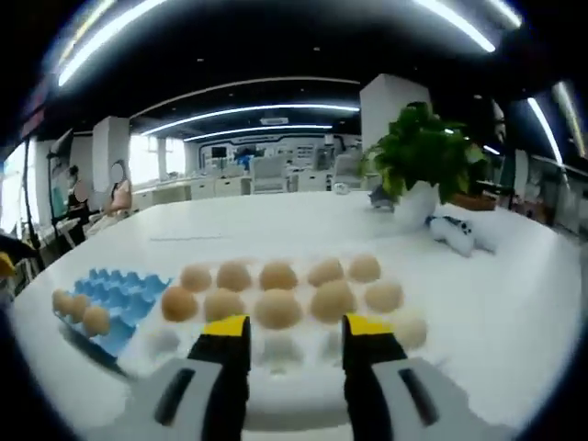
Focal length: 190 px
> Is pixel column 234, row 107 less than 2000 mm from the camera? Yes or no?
no
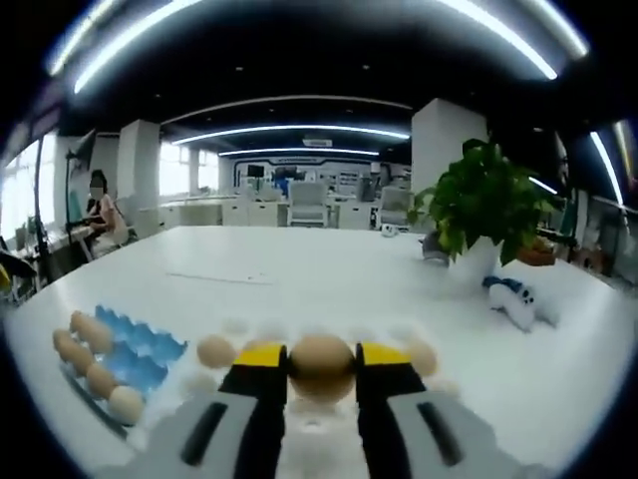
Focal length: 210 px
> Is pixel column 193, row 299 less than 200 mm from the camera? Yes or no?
no
